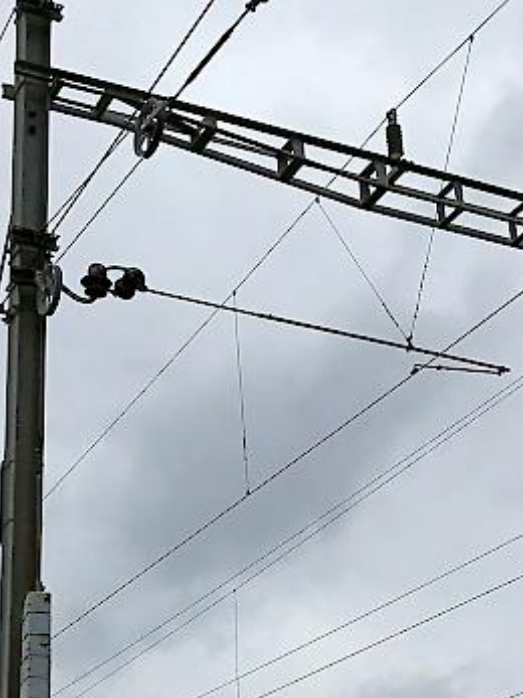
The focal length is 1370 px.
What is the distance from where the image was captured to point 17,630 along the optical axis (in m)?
9.46

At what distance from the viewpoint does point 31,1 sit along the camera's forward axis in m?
11.3

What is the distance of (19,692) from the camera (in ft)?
30.8

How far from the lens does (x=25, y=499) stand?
984 centimetres

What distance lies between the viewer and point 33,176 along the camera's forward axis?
10778 millimetres

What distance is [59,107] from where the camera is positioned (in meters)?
11.1
